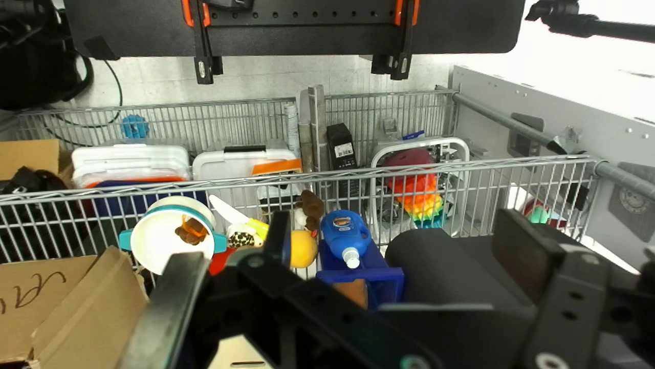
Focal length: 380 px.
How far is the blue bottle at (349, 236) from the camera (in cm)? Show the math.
Actual span ~ 7.0 cm
Edges: (329, 247), (366, 228)
Span in the image = sqrt((366 - 329)**2 + (247 - 228)**2) = 42 px
Depth = focal length * actual span / span in the image = 380 * 7.0 / 42 = 63.3 cm
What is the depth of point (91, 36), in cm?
47.2
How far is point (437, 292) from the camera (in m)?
0.520
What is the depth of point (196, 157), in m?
1.022
